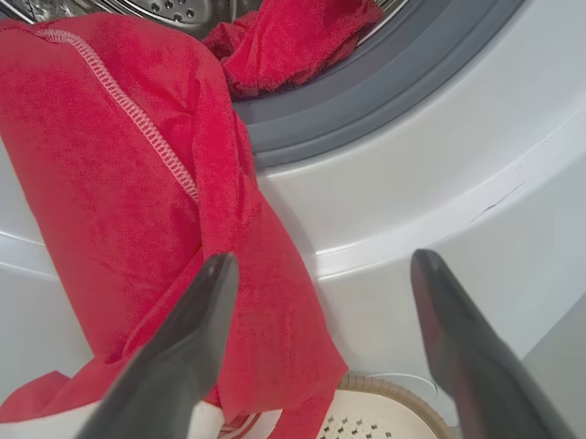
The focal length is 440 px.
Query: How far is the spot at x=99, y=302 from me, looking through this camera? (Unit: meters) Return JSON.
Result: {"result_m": 0.229}
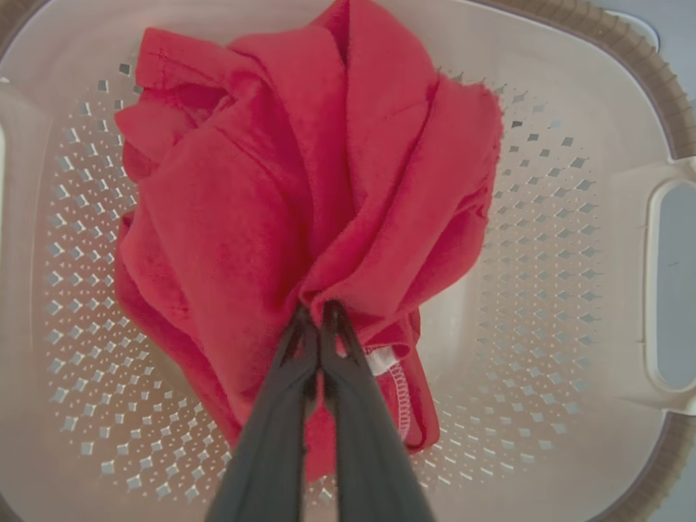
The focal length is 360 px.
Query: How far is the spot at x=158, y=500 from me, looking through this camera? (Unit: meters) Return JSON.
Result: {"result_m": 0.156}
